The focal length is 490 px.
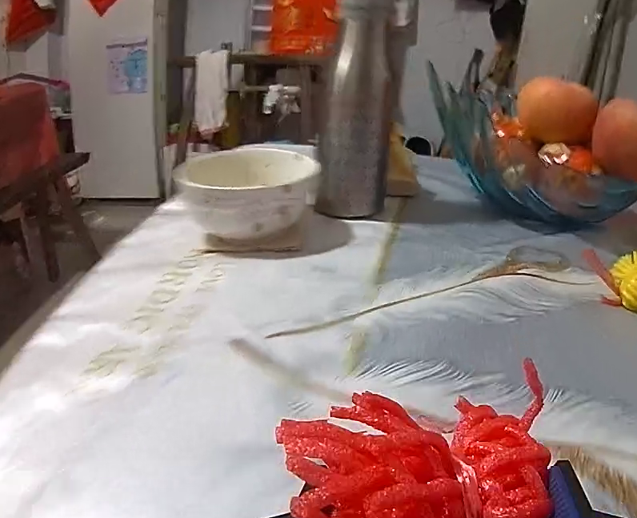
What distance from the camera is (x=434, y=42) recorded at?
2210 millimetres

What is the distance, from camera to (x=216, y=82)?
77.24 inches

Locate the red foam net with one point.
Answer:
(418, 503)

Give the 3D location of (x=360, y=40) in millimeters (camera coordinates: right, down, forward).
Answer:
(26, -192, 402)

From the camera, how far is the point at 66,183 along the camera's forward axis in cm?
163.3

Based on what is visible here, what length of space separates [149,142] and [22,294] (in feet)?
3.115

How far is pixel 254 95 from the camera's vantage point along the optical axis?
2052 millimetres

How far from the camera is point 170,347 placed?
0.283m

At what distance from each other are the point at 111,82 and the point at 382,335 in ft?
7.816

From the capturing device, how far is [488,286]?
34.7cm

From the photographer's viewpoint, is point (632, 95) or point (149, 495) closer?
point (149, 495)

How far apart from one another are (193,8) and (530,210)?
7.846ft

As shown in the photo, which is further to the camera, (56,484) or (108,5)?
(108,5)

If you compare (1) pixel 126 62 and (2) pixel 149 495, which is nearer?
(2) pixel 149 495

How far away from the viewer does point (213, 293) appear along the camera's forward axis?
1.098ft

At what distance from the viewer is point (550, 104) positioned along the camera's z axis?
1.404 ft

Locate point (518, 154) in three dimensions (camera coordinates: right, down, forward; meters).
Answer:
(0.184, -0.106, 0.437)

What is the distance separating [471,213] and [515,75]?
1.957m
